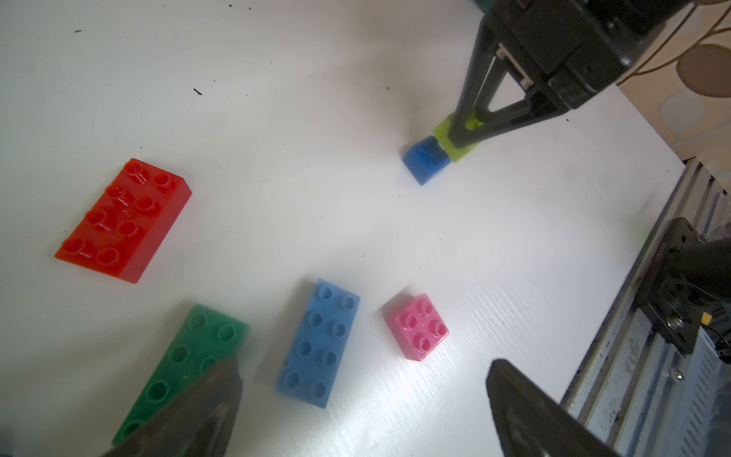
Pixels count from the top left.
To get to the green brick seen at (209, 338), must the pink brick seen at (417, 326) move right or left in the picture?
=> Left
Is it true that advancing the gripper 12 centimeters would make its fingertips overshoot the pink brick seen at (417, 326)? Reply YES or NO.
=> YES
